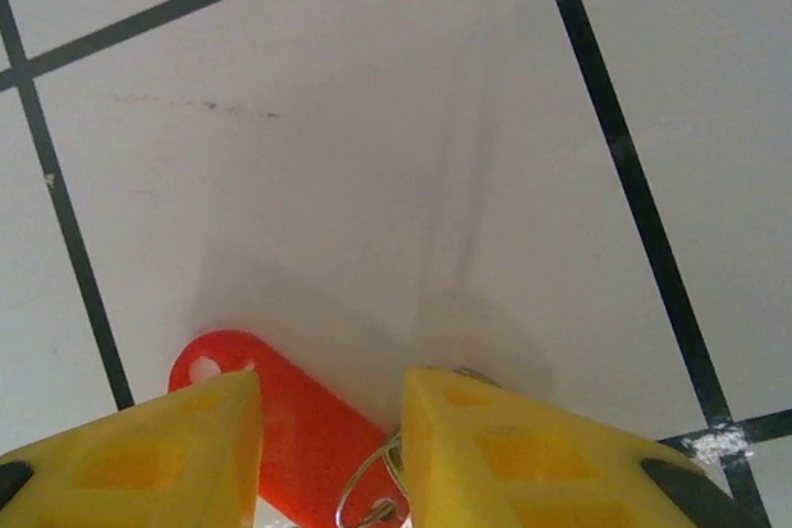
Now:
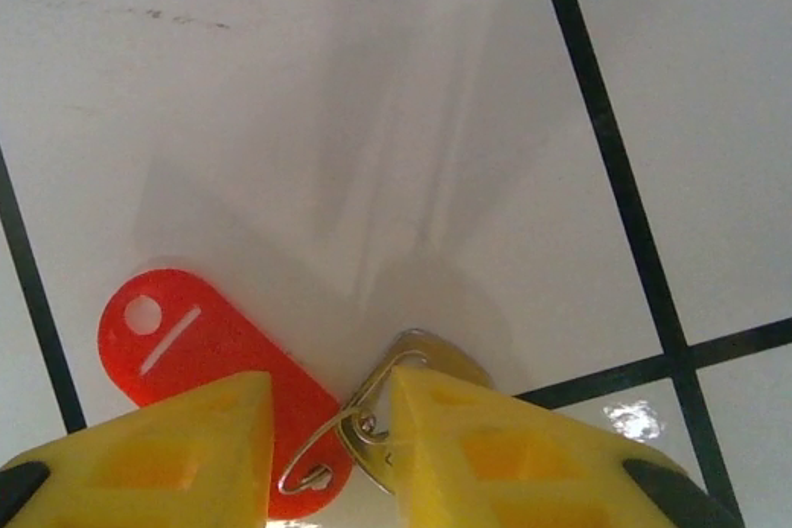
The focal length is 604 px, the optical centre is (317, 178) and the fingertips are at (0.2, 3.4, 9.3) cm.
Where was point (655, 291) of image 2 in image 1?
[692, 349]
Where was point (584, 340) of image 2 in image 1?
[625, 400]
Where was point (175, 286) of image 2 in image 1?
[234, 346]
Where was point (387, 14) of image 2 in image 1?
[423, 98]
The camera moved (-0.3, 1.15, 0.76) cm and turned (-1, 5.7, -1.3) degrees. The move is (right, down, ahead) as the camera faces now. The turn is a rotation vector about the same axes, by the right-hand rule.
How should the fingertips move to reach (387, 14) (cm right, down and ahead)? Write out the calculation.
Same point in image 1: (423, 98)
Lens distortion: small
Without the rotation = (423, 98) rotated by (1, -5.7, 1.3) degrees = (364, 90)
Parallax in y = 90 - 14 = 76 px
Pixels from centre = 90 - 178 = -88 px
Depth = (focal length * move down - pixels from centre * move ahead) / parallax = (604 * 1.15 - (-88) * 0.76) / 76 = (694.6 - (-66.88)) / 76 = 761.48 / 76 = 10.0 cm
Right of the camera = (x - centre x) * depth / focal length = (387 - 317) * 10.0 / 604 = 1.2 cm
Down from the camera = (y - centre y) * depth / focal length = (14 - 178) * 10.0 / 604 = -2.7 cm
Offset = (right, down, depth) - fingertips = (1.2, -2.7, 10.0) - (0.2, 3.4, 9.3) = (1.0, -6.1, 0.7) cm
Between the fingers? no
